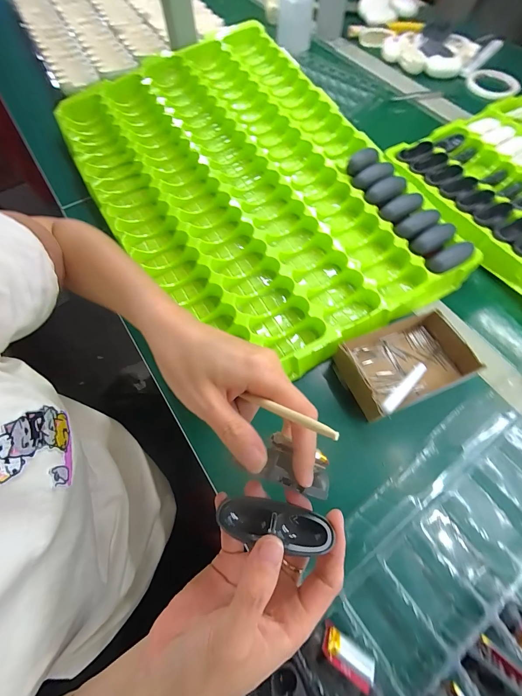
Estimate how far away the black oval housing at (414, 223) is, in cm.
37.9
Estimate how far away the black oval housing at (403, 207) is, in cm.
38.7
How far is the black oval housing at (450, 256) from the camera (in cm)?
35.6
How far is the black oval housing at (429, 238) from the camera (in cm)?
36.9
